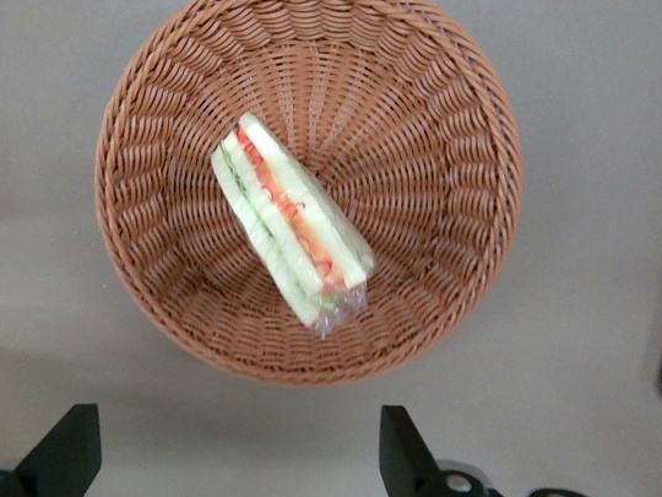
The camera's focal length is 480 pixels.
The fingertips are 0.242 meters off the work surface.
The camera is 0.376 meters above the work surface.
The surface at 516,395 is 0.000 meters above the work surface.
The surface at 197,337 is 0.050 meters above the work surface.
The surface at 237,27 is 0.039 meters above the work surface.
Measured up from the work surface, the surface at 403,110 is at 0.016 meters.
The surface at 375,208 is 0.018 meters above the work surface.
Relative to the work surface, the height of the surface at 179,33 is 0.059 meters.
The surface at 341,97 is 0.017 meters above the work surface.
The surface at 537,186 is 0.000 meters above the work surface.
